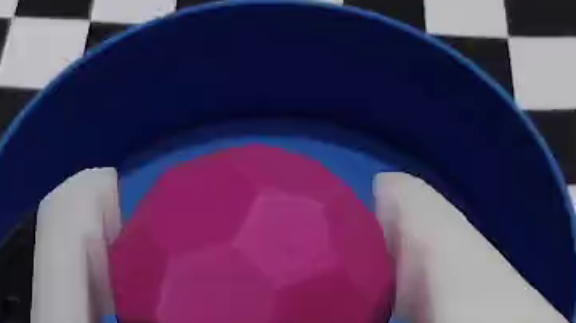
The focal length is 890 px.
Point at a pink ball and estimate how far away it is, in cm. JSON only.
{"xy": [252, 265], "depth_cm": 9.4}
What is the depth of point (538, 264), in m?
0.15
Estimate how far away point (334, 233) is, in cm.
10.0
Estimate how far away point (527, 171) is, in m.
0.15
